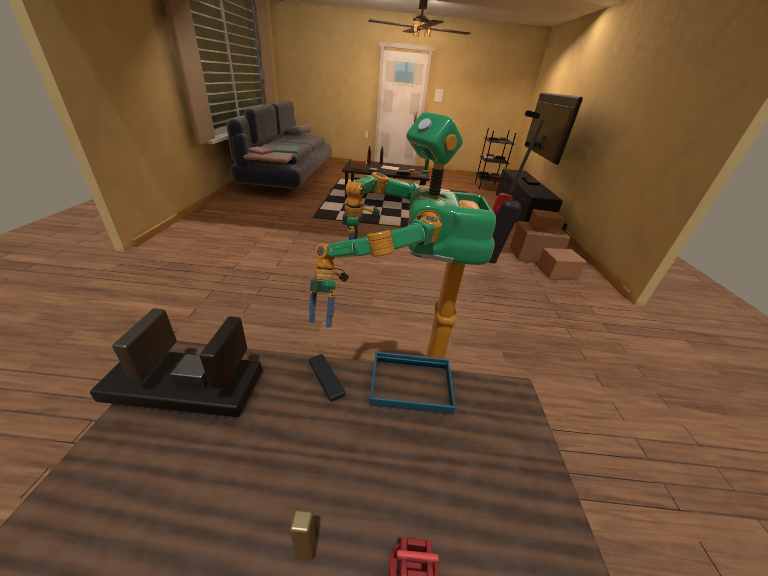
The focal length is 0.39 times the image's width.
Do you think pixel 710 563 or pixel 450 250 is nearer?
pixel 450 250

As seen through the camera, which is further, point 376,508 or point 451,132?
point 451,132

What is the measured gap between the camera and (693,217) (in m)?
2.704

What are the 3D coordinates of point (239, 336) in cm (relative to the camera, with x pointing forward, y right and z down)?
(91.7, -41.5, 13.9)

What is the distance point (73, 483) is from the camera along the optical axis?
0.740m

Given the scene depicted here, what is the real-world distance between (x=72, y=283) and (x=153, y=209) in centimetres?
118.4

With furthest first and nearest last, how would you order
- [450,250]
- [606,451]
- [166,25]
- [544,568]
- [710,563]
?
[166,25], [606,451], [710,563], [450,250], [544,568]

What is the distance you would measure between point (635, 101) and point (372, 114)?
15.543 feet

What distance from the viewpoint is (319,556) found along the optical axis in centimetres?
66.6

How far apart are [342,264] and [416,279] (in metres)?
0.808

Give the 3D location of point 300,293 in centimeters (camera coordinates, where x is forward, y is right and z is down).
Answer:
(292.2, -76.4, 5.0)

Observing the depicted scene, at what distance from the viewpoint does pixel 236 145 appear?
4.442 meters

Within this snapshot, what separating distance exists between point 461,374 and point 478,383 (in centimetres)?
6.3

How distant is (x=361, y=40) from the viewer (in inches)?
240.31

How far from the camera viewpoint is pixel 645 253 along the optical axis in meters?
3.143

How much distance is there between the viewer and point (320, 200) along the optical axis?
16.515 feet

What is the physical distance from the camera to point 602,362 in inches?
98.03

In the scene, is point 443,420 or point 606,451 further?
point 606,451

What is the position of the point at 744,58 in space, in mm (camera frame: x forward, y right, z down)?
(2402, 2712, -1726)

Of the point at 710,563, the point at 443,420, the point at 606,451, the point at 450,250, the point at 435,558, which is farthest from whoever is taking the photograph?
the point at 606,451

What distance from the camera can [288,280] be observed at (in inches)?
121.38

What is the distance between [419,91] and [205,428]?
711.5 cm

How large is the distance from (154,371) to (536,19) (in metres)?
7.217
